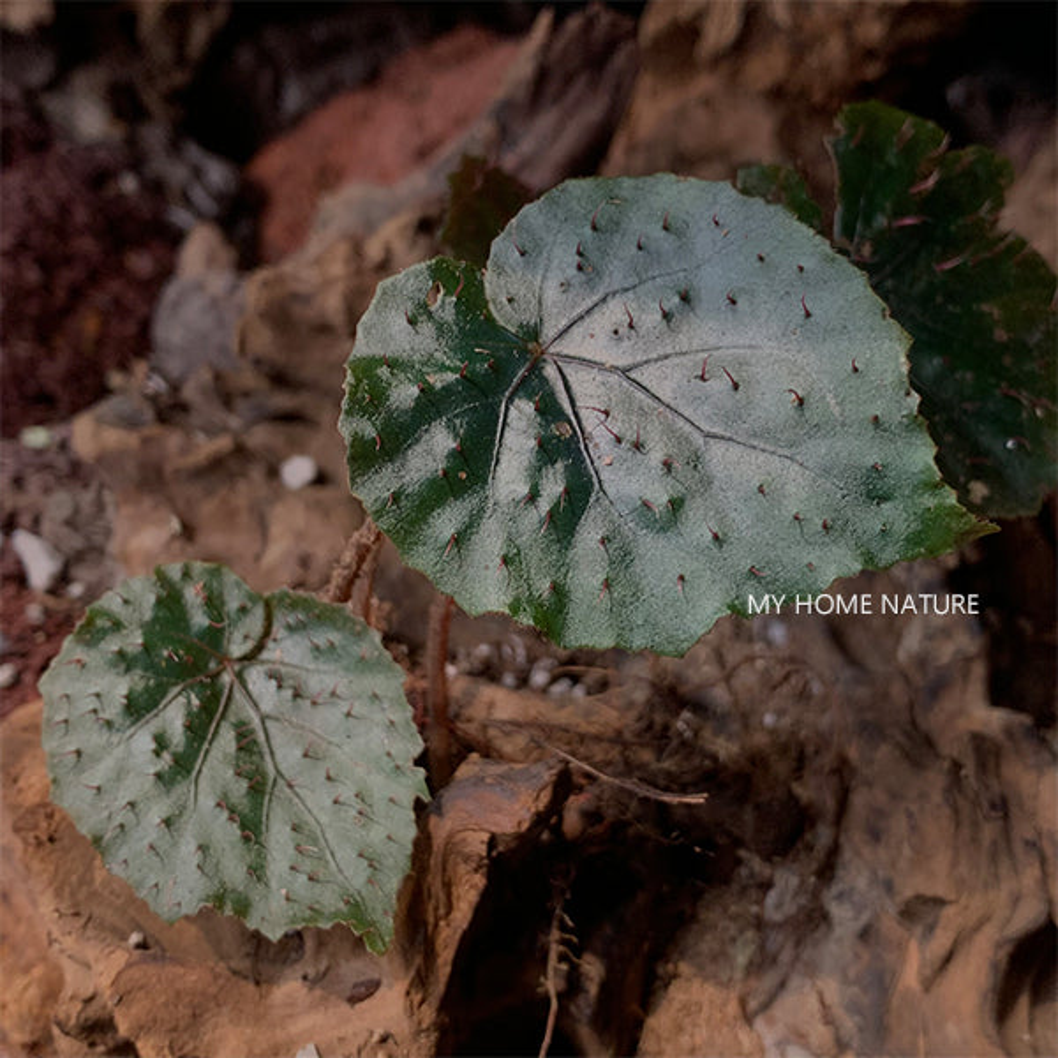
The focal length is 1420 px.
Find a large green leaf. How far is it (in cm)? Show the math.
Position in the image: (642, 415)
Opposite edges: (346, 404), (923, 431)
Size in pixels = √((923 - 346)² + (431 - 404)²) = 578 px
Actual size ≈ 5.8 cm
Distance from the camera = focal length × actual size / size in pixels = 1420 × 5.8 / 578 = 14.2 cm
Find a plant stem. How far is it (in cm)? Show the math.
Position in the image: (438, 693)
Opposite edges: (438, 789), (439, 596)
Size in pixels = √((439 - 438)² + (789 - 596)²) = 193 px
Actual size ≈ 2.4 cm
Distance from the camera = focal length × actual size / size in pixels = 1420 × 2.4 / 193 = 17.7 cm
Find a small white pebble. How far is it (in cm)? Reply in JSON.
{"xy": [37, 559], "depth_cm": 20.5}
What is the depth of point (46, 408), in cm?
24.7
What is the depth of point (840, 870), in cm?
18.4
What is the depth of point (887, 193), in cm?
17.2
